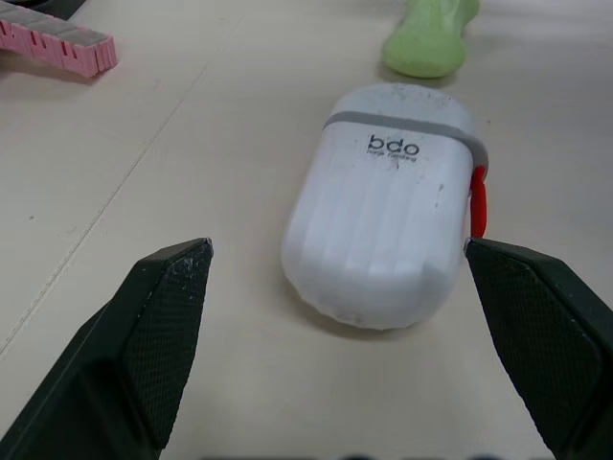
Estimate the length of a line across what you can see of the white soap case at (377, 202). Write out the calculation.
Real size ≈ 6.0 cm
Opposite edges: (306, 182), (463, 227)
Size in pixels = sqrt((463 - 306)^2 + (227 - 182)^2) = 163 px
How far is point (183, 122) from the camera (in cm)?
23.0
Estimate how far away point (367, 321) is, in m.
0.130
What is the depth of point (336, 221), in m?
0.131
